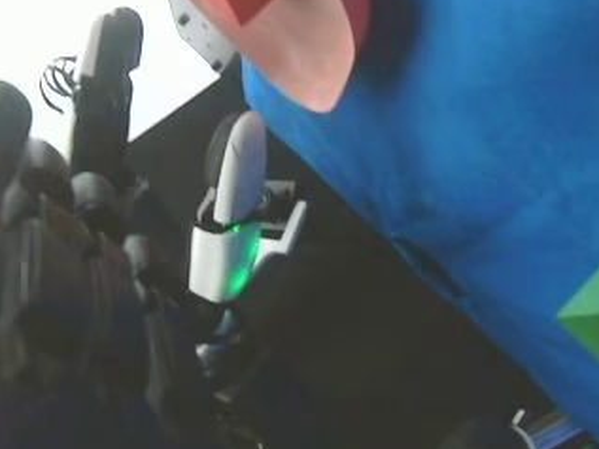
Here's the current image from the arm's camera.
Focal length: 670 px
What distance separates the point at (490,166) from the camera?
260 mm.

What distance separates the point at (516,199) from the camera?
261 mm.

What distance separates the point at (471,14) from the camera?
203 mm.

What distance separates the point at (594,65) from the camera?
178 mm.

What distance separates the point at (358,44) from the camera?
229 mm.

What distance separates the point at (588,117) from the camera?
194 mm.

